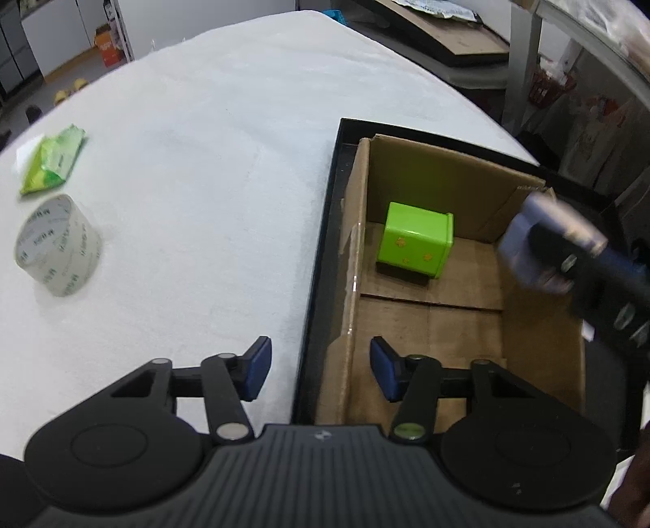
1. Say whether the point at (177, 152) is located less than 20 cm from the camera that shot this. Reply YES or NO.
NO
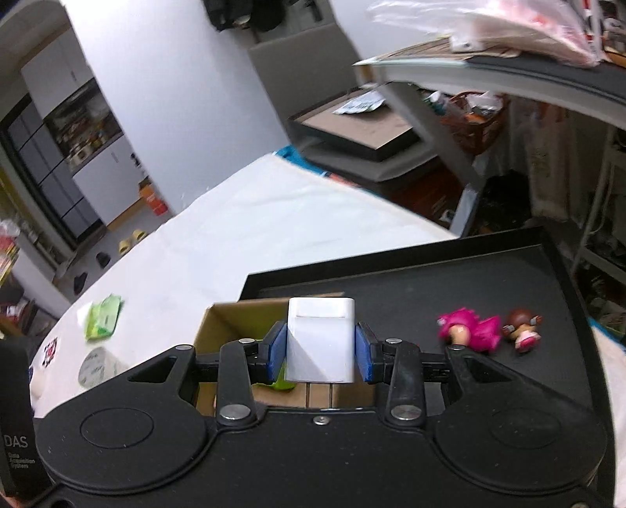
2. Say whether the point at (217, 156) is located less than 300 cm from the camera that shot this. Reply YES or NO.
YES
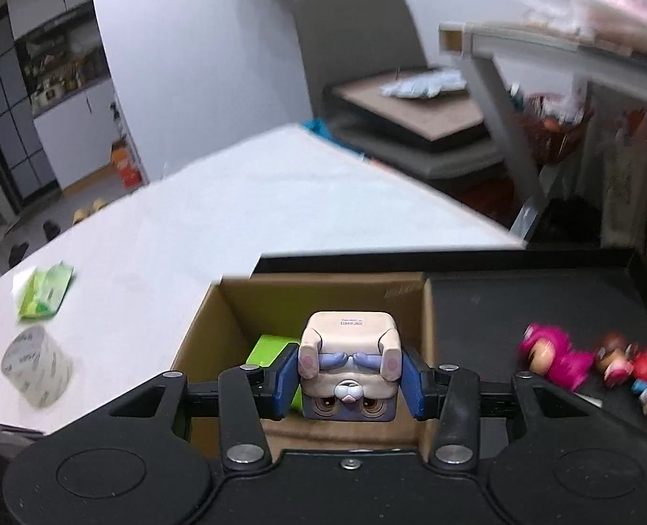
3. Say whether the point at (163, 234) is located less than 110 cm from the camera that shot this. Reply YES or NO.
YES
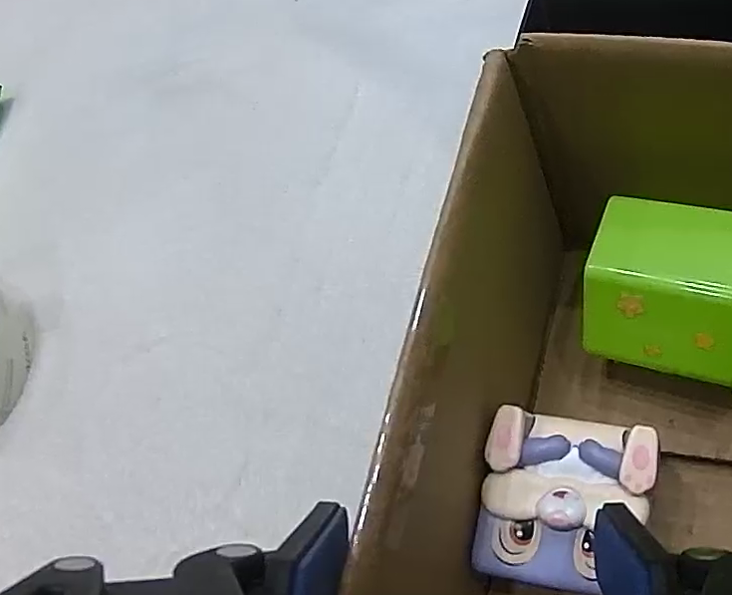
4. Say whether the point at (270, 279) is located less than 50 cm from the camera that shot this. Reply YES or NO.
YES
